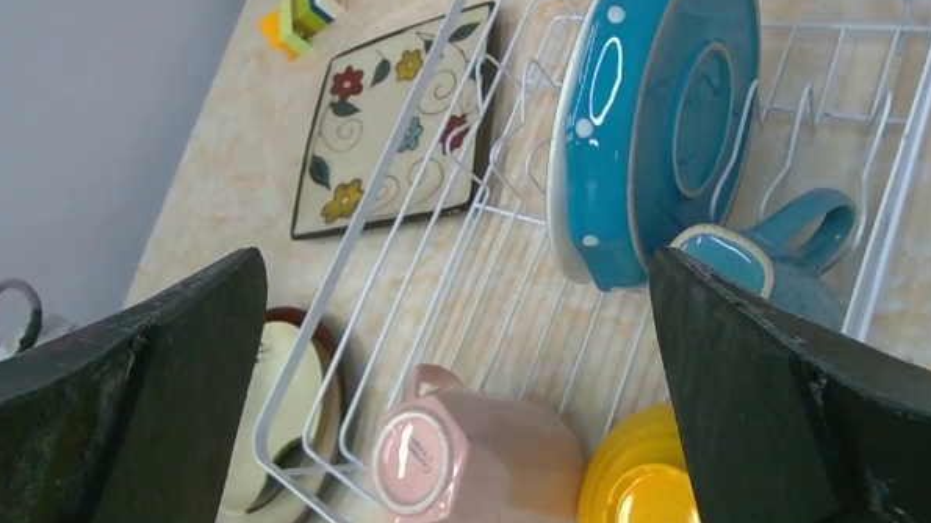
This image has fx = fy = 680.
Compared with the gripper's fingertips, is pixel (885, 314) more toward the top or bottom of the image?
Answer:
Bottom
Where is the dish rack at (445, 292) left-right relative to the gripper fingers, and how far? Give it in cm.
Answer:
2.0 centimetres left
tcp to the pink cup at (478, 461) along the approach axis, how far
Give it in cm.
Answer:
1.9 centimetres
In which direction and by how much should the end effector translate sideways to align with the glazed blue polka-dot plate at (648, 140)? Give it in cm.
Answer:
8.0 centimetres right
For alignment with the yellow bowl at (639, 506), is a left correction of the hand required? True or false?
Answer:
False
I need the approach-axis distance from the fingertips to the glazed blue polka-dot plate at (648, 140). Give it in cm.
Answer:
12.1 centimetres
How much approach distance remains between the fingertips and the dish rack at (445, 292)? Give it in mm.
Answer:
189 millimetres
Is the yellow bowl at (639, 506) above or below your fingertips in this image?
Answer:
Below
